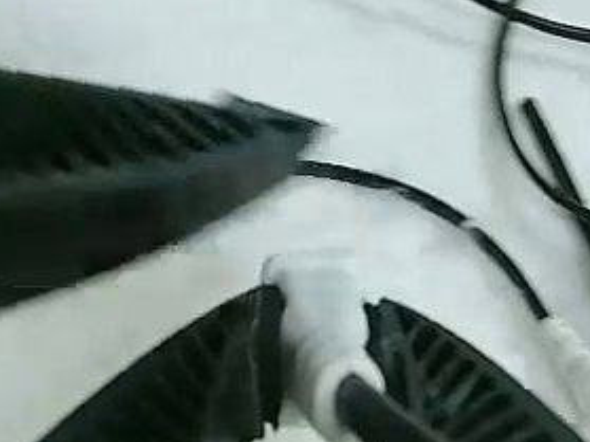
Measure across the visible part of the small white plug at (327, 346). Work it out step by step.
Physical size: about 1.1 cm
Edge pixels: (287, 355), (366, 339)
Size in the image = sqrt((366 - 287)^2 + (355 - 339)^2) = 81 px
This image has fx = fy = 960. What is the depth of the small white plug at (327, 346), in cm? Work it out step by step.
Depth = focal length * physical size / size in the image = 960 * 1.1 / 81 = 13.0 cm
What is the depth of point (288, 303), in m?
0.134
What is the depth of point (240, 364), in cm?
12.0
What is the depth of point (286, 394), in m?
0.127
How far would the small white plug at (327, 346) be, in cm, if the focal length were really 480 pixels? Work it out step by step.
Depth = focal length * physical size / size in the image = 480 * 1.1 / 81 = 6.5 cm
